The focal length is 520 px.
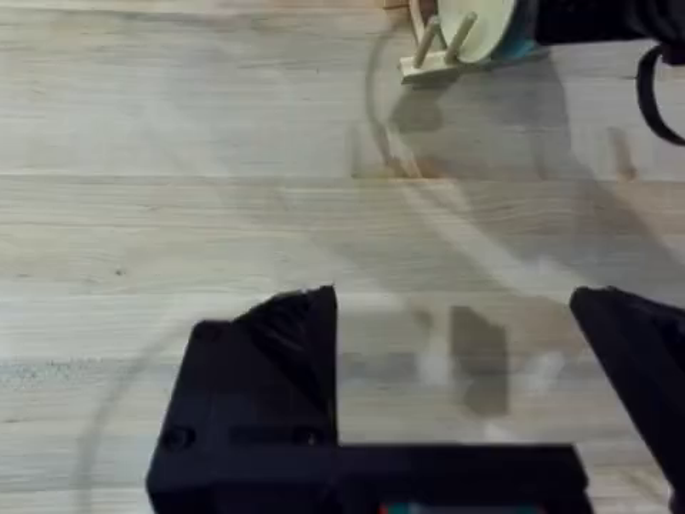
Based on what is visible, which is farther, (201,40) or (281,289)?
(201,40)

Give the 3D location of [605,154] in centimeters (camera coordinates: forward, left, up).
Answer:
(43.4, -21.9, 8.5)

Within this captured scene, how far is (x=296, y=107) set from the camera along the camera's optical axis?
420 millimetres

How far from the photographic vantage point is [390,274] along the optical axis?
1.328 feet

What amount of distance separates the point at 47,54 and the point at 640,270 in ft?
1.65

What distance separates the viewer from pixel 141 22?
1.381ft

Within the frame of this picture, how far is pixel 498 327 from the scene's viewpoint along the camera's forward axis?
0.41 metres

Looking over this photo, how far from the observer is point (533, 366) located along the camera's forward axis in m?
0.40

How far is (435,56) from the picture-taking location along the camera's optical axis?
0.41 m

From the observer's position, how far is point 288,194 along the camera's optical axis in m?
0.41

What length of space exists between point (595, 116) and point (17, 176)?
46.5 centimetres

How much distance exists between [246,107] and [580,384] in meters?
0.34

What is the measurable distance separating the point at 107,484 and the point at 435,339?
0.26 m

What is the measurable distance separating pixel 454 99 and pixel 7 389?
1.334 feet

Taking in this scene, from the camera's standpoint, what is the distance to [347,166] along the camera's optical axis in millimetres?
416

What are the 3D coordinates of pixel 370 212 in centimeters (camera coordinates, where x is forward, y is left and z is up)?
(41.1, -2.2, 3.5)

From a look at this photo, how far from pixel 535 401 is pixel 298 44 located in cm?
34.1

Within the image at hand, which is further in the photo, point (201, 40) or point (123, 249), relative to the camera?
point (201, 40)

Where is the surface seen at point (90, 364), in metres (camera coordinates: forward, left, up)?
(0.377, 0.184, -0.079)

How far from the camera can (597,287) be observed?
41.5 centimetres
